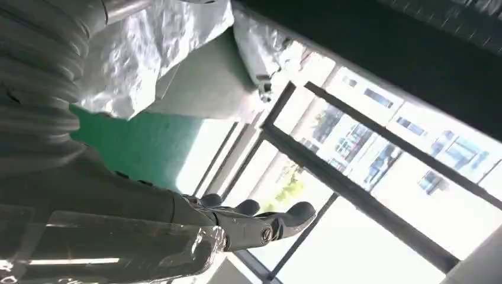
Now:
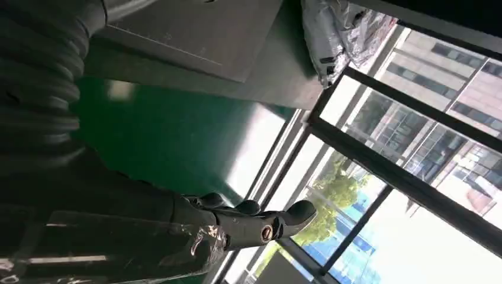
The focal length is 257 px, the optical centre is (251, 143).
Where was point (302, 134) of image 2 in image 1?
[257, 140]
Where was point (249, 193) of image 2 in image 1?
hidden
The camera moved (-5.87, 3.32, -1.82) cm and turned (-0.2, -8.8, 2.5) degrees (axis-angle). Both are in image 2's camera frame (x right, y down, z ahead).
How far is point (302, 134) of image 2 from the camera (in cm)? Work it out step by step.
Same point in image 1: (257, 140)
Lens distortion: small
Corrected for the turn = (257, 140) rotated by (0.2, 8.8, -2.5) degrees = (297, 138)
Disparity in x = 297 - 302 = -5 px, too small to triangulate
Depth by eye: about 285.9 cm
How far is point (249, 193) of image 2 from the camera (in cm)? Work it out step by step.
Same point in image 1: hidden, so can't triangulate
Depth by eye: about 93.8 cm
